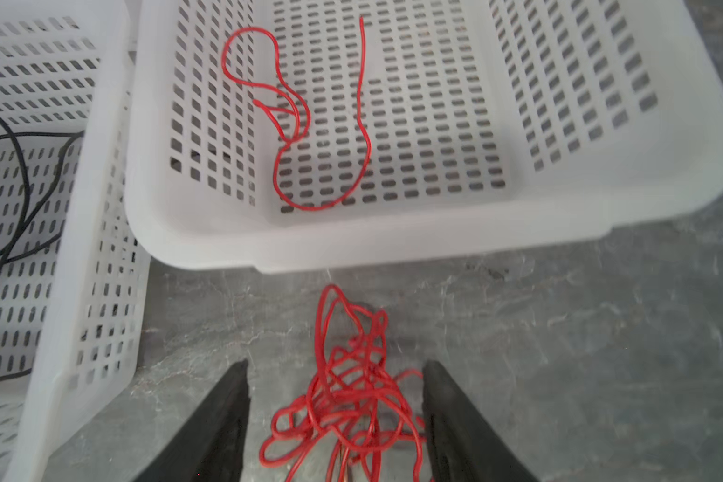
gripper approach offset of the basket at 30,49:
17.7 cm
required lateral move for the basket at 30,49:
left
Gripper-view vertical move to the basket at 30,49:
up
